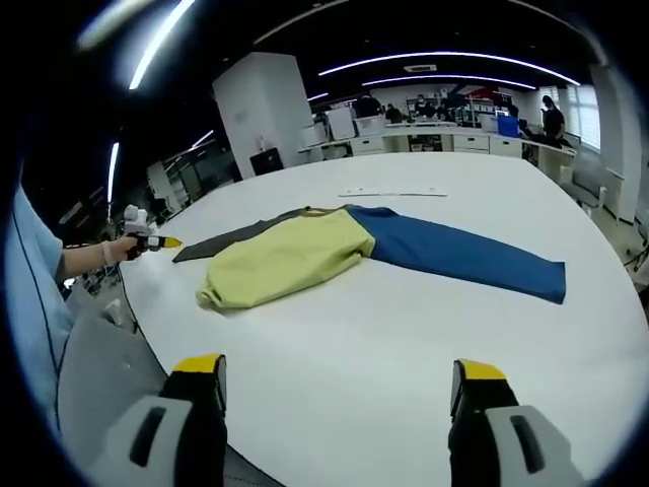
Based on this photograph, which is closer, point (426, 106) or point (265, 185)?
point (265, 185)

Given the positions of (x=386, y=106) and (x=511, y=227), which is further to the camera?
(x=386, y=106)

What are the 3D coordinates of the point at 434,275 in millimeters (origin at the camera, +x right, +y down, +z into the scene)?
(128, 20, 255)

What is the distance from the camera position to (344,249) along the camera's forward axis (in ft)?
1.042

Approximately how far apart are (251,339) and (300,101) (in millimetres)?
3582

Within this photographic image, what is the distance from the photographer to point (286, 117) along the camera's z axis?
2.504 metres

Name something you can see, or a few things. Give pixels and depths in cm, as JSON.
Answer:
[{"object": "blue sleeve", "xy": [466, 259], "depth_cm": 26.3}]

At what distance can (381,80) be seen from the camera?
4.111 metres

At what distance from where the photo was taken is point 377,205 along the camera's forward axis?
1.560 ft

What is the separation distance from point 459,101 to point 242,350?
6301mm

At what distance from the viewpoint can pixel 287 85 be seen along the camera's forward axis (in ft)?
7.880

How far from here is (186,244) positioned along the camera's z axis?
665 mm

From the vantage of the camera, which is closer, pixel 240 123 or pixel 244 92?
pixel 244 92

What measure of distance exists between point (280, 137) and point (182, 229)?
7.154 ft

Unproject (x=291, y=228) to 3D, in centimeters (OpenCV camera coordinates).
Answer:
(-8.7, -6.2, 42.3)

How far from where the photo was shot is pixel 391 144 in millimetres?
2288

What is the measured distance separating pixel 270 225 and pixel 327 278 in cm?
29.7

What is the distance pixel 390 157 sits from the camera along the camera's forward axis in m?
0.852
